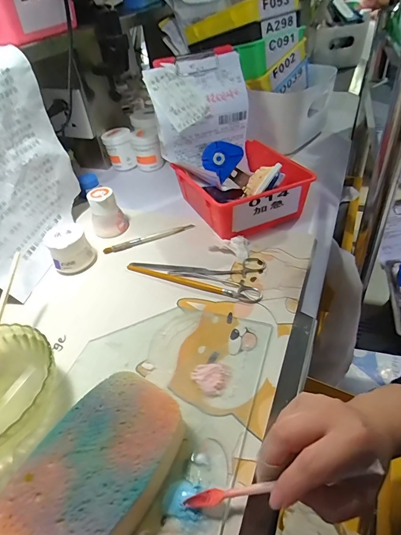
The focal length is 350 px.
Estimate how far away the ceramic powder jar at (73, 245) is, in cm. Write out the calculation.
Edge pixels: (58, 225), (82, 272)
Actual size across the line of sight ≈ 7.0 cm
Size in the image = √((82 − 58)² + (272 − 225)²) = 53 px
Distance = focal length × actual size / size in the image = 350 × 7.0 / 53 = 46.2 cm
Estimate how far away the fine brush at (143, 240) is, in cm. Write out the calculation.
Edge pixels: (103, 252), (193, 224)
Actual size across the line of sight ≈ 13.7 cm
Size in the image = √((193 − 103)² + (252 − 224)²) = 94 px
Distance = focal length × actual size / size in the image = 350 × 13.7 / 94 = 51.0 cm
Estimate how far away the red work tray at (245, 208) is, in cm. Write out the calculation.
Edge pixels: (190, 206), (309, 170)
Actual size across the line of sight ≈ 19.0 cm
Size in the image = √((309 − 190)² + (206 − 170)²) = 124 px
Distance = focal length × actual size / size in the image = 350 × 19.0 / 124 = 53.6 cm
